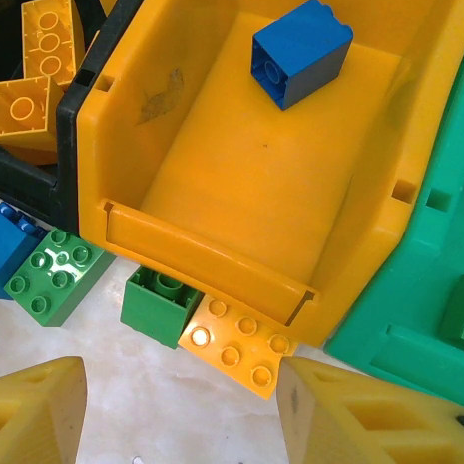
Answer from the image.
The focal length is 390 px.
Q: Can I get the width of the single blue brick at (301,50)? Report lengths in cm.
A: It's about 5.1 cm across.
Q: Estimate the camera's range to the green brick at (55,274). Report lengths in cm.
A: Its depth is about 19.7 cm.
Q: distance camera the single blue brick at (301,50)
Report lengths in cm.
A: The single blue brick at (301,50) sits about 19.2 cm away.
